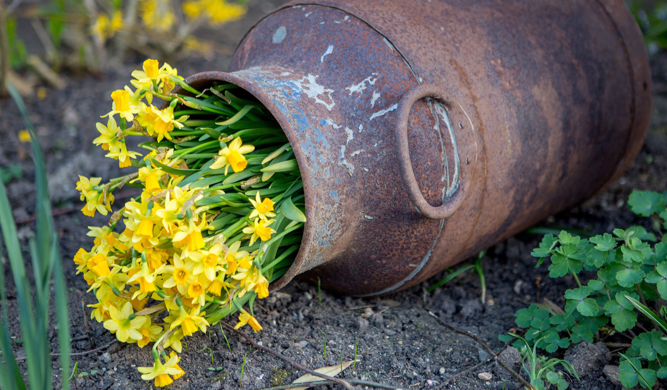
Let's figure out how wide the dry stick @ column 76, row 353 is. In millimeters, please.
approximately 3 millimeters
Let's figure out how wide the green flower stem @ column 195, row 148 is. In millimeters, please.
approximately 4 millimeters
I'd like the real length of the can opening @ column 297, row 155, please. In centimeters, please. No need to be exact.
approximately 20 centimeters
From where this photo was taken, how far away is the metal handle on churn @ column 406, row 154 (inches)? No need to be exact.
approximately 29 inches
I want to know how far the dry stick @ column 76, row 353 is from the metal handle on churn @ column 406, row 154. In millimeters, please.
approximately 394 millimeters
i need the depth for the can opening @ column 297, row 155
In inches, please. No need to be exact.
approximately 28 inches
